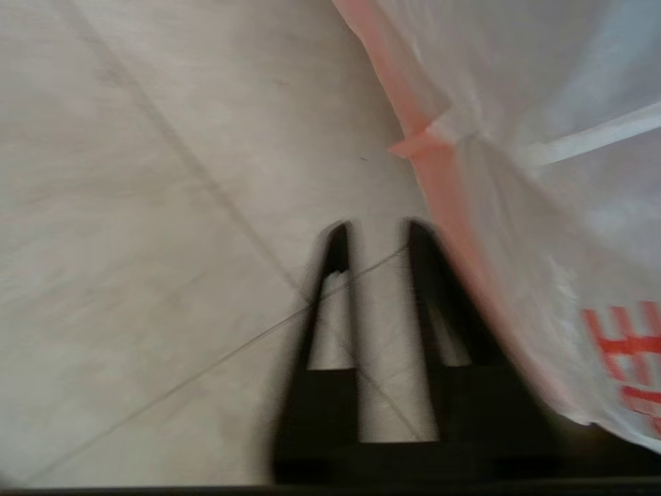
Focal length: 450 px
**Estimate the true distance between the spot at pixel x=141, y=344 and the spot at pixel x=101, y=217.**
about 4.0 inches

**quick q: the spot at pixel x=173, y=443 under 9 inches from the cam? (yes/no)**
no

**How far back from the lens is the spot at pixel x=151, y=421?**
about 14.7 inches

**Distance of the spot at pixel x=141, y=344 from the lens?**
about 13.5 inches

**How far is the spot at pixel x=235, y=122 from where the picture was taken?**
about 11.3 inches

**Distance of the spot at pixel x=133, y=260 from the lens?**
about 12.4 inches

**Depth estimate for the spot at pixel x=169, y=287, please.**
about 12.9 inches

